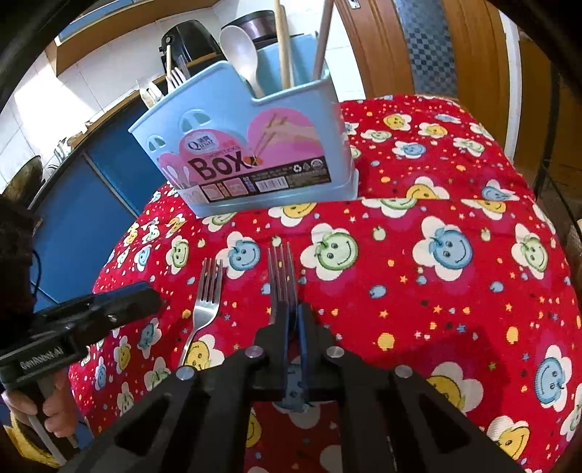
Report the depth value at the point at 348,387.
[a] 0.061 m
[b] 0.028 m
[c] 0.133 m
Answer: [a]
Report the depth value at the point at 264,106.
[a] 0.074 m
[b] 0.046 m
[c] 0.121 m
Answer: [c]
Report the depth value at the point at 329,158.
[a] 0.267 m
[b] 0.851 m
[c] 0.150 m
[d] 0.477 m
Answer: [c]
